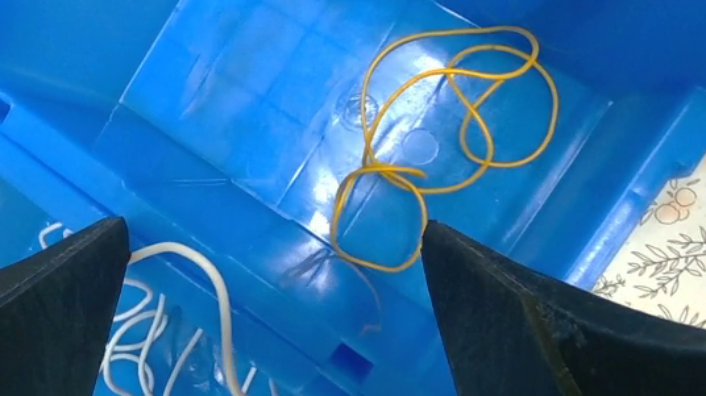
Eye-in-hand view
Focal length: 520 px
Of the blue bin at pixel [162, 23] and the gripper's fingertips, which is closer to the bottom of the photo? The gripper's fingertips.
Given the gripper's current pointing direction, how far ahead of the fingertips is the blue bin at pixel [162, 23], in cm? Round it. 15
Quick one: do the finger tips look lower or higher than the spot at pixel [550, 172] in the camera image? Lower.
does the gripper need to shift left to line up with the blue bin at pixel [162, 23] Yes.
